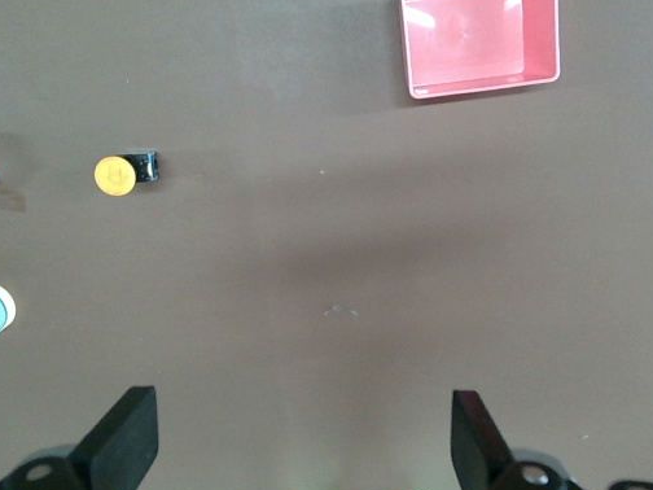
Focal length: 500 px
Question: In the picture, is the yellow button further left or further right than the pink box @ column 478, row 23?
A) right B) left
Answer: B

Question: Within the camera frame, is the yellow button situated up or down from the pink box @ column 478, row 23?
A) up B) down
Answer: B

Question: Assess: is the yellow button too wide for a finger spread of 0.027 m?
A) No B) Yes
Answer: B

